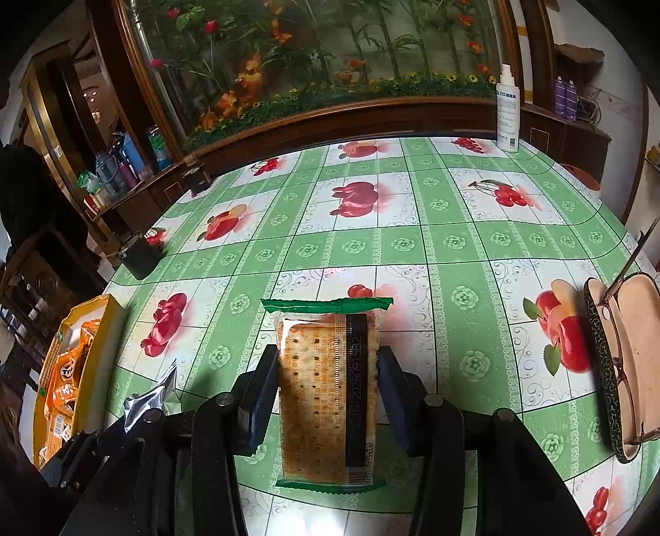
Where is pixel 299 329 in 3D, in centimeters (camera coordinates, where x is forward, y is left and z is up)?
(11.4, 1.2, -2.0)

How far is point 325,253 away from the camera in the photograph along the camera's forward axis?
0.842ft

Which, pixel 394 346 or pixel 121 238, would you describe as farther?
pixel 121 238

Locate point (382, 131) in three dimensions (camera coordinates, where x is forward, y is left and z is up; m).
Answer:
(0.971, -0.254, 0.692)

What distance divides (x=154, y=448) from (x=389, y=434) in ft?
0.426

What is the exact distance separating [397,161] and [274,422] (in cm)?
39.5

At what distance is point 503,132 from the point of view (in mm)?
316

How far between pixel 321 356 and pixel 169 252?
0.372m

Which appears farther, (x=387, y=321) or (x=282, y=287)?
(x=282, y=287)

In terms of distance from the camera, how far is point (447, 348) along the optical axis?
0.160 meters

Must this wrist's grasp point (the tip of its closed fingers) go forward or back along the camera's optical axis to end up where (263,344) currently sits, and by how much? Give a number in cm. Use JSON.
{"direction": "forward", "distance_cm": 7.2}

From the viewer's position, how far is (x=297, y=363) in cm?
11.1

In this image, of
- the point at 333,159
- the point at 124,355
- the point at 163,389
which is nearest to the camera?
the point at 163,389

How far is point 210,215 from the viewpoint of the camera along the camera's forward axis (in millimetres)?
407

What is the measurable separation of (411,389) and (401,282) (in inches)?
5.30

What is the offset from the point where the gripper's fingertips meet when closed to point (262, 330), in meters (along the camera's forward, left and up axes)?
(0.083, 0.056, -0.003)

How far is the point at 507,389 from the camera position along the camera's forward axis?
12.6 cm

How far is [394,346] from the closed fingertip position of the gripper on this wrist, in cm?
6.5

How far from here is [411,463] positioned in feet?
0.384

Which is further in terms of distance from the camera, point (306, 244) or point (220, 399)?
point (306, 244)

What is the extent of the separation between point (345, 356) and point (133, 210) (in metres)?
1.744

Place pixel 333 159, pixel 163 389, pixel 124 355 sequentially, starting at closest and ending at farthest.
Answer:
1. pixel 163 389
2. pixel 124 355
3. pixel 333 159

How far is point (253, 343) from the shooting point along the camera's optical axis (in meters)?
0.205

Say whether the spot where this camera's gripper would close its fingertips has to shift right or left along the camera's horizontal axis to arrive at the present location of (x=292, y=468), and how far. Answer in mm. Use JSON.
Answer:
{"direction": "left", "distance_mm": 18}

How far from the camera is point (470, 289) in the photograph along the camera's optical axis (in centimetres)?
18.6

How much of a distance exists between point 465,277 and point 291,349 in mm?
163

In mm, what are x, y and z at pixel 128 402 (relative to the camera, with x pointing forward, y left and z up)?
(133, 150, -90)
